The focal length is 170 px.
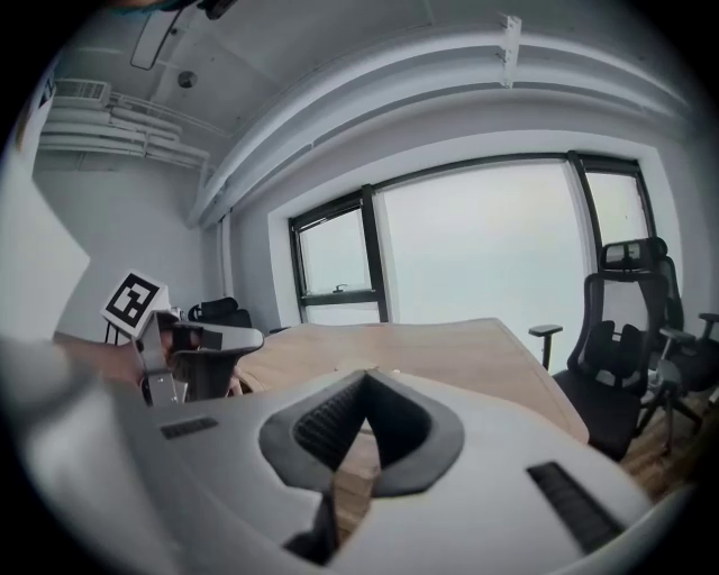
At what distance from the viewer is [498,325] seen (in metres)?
0.662

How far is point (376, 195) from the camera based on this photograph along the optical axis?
1306 mm

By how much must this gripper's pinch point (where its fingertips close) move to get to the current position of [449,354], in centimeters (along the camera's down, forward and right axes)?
(18.7, 42.1, 30.9)

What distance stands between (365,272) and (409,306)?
1.508 ft

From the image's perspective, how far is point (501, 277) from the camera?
99.1 cm

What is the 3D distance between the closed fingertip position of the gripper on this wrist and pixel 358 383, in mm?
15

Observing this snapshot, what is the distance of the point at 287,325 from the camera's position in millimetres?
1526

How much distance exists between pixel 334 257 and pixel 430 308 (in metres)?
0.955

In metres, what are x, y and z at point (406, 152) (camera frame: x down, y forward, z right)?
(-0.819, 0.870, 0.266)

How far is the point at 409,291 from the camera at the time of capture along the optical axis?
130.1cm

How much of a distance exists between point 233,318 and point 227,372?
1570 mm

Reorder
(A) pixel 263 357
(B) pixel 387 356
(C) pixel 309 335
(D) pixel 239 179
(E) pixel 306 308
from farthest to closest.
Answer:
(E) pixel 306 308, (D) pixel 239 179, (C) pixel 309 335, (A) pixel 263 357, (B) pixel 387 356

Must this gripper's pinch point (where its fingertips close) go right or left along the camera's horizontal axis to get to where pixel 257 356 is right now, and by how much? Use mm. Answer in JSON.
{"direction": "left", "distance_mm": 507}

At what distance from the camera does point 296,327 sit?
124.7 cm

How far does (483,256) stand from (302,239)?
163.8 cm

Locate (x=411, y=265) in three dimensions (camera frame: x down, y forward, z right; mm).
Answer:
(-152, 1273, 377)

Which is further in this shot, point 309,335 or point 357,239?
point 357,239

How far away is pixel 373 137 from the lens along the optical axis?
929mm

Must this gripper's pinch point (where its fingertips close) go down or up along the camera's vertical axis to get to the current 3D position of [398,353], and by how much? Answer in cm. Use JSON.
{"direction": "down", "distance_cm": 20.5}

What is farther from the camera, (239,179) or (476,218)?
(239,179)

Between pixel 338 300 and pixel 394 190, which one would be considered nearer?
pixel 394 190

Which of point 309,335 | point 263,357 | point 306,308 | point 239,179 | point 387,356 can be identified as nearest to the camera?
point 387,356

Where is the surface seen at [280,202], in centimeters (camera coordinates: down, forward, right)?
(-74.4, 135.2, -74.1)

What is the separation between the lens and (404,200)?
48.64 inches

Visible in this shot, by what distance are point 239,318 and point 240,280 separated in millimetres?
598

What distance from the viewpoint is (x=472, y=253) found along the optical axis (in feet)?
3.504

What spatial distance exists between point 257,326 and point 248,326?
244 mm
